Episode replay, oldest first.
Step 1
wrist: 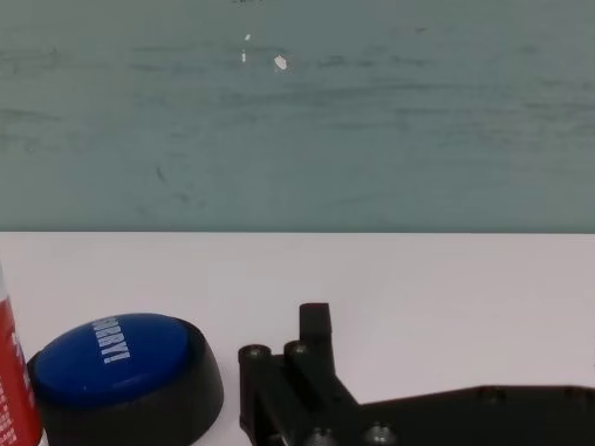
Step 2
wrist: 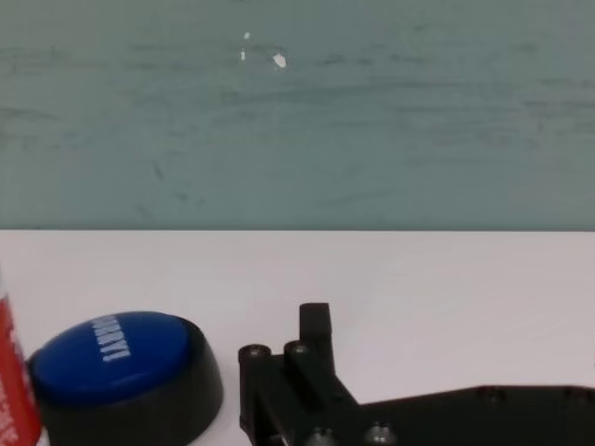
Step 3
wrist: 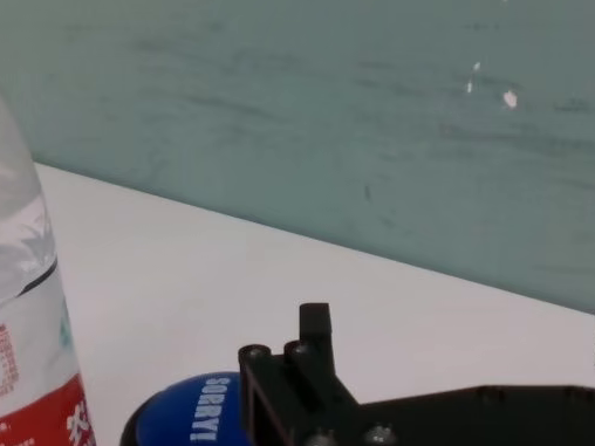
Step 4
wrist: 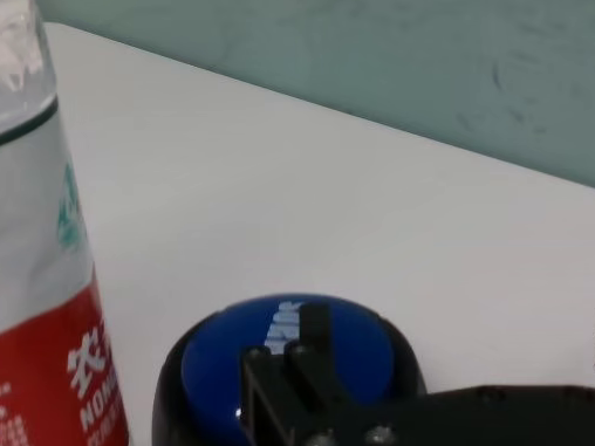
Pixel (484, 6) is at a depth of 38.6 cm.
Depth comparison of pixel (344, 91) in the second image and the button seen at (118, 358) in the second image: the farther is pixel (344, 91) in the second image.
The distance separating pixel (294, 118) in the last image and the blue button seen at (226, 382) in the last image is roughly 31.9 cm.
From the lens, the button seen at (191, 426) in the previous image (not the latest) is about 28.5 cm away.
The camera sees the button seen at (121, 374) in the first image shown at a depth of 28.1 cm.
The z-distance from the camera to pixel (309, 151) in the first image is 49.6 cm.
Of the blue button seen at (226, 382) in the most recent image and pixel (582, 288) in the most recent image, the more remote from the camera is pixel (582, 288) in the most recent image.
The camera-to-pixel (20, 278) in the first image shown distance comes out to 49.1 cm.
